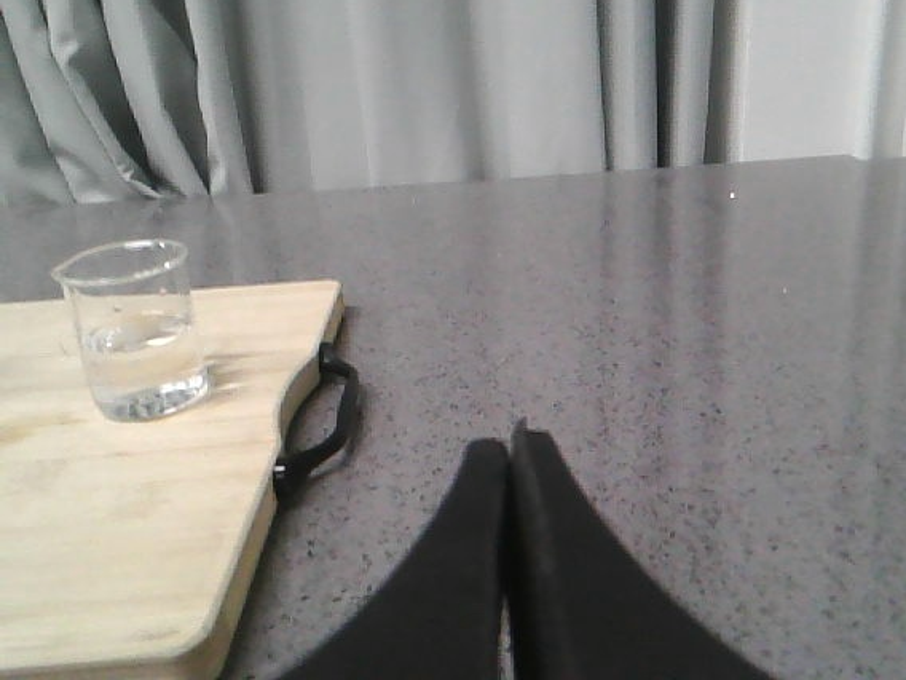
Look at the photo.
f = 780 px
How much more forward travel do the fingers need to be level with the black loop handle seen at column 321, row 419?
The forward offset of the black loop handle seen at column 321, row 419 from the gripper's fingertips along the gripper's axis is 204 mm.
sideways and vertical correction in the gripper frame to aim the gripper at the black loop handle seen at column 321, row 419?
The sideways and vertical offset from the gripper's axis to the black loop handle seen at column 321, row 419 is 83 mm to the left and 108 mm down.
